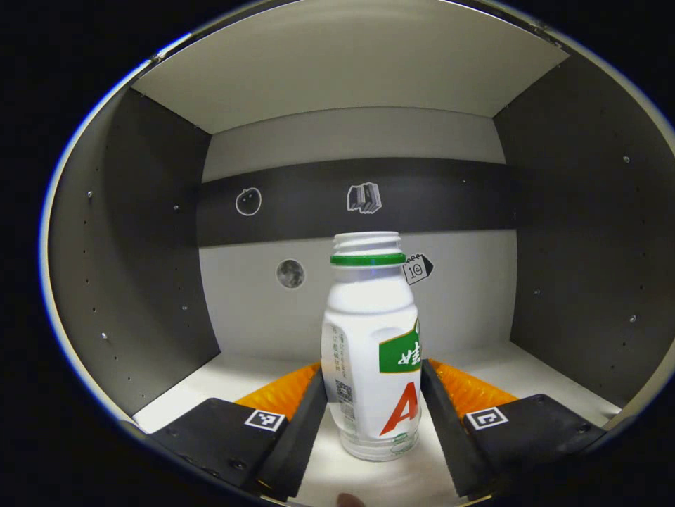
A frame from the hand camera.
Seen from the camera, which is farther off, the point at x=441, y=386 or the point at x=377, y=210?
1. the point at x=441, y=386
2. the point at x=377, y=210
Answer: 2
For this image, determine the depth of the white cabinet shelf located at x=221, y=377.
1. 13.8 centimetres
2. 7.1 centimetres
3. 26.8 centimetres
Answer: 3
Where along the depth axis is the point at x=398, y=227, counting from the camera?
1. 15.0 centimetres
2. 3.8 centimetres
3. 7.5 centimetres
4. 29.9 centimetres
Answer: 4
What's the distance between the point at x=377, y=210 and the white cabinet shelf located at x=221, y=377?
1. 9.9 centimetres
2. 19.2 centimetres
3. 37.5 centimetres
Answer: 3
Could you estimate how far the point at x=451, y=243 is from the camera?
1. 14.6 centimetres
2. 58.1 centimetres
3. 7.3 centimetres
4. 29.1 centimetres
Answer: 4
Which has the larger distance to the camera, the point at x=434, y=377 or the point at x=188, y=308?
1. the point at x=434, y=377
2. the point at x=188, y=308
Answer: 2
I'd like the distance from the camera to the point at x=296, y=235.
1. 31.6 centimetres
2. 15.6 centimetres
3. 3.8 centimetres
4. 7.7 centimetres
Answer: 1
